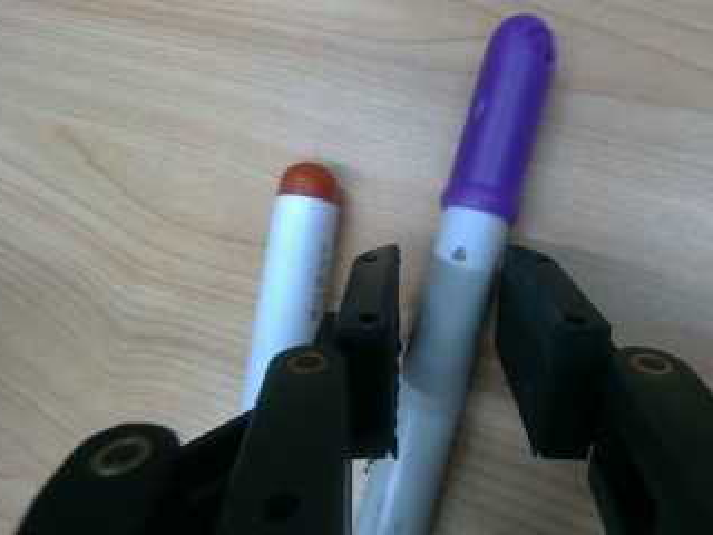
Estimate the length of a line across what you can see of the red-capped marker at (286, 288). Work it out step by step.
Real span ≈ 1.5 cm
Opposite edges: (259, 284), (323, 294)
Span in pixels = √((323 − 259)² + (294 − 284)²) = 65 px
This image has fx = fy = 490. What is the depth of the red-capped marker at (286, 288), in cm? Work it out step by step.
Distance = focal length × real span / span in pixels = 490 × 1.5 / 65 = 11.3 cm
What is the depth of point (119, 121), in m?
0.144
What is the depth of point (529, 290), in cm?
7.9
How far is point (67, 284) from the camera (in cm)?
13.9
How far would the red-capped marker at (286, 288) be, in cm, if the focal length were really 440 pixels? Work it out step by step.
Distance = focal length × real span / span in pixels = 440 × 1.5 / 65 = 10.2 cm
